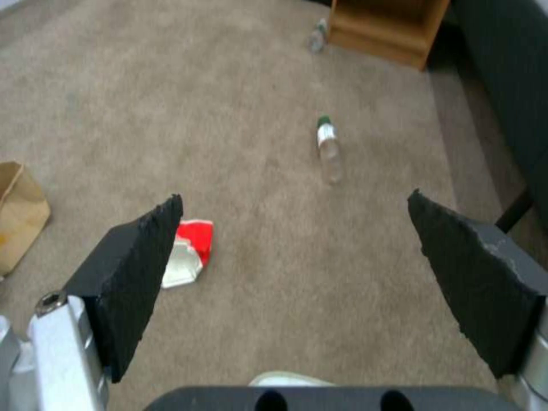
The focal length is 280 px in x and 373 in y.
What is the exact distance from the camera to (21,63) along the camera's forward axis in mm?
837

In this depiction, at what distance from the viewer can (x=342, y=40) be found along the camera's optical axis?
1089 mm

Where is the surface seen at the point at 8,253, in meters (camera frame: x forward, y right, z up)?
(0.507, -0.490, -0.065)

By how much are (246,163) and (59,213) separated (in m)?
0.418

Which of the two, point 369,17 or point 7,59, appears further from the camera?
point 369,17

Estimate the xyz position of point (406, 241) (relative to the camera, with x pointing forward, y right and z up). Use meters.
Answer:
(0.639, 0.301, -0.061)

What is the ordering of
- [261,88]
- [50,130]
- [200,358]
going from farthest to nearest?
1. [261,88]
2. [50,130]
3. [200,358]

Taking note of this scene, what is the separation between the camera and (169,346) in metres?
0.473

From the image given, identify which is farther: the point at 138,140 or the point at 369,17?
the point at 369,17

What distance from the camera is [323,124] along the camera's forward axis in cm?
75.5

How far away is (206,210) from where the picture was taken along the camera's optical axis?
0.626 metres

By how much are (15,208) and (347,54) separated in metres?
1.045

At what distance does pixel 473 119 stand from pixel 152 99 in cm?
102.6

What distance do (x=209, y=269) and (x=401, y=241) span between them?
431 mm

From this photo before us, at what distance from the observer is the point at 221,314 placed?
1.675ft

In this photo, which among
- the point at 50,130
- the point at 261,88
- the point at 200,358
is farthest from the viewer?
the point at 261,88

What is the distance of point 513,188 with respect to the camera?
77.4cm

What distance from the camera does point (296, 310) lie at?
528 millimetres

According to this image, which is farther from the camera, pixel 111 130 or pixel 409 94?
pixel 409 94

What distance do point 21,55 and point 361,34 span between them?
1.143 meters

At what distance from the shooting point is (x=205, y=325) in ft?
1.629

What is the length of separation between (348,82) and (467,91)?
44.6 cm

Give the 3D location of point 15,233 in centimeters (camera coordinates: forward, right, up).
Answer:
(52.4, -49.5, -3.9)
